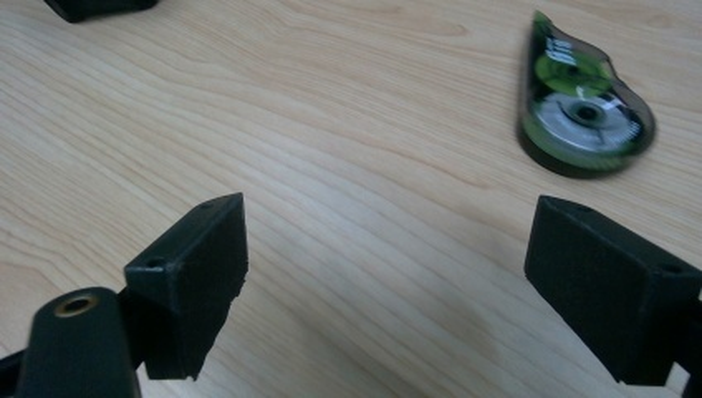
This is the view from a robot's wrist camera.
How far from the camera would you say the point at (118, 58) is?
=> 200 millimeters
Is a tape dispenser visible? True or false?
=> true
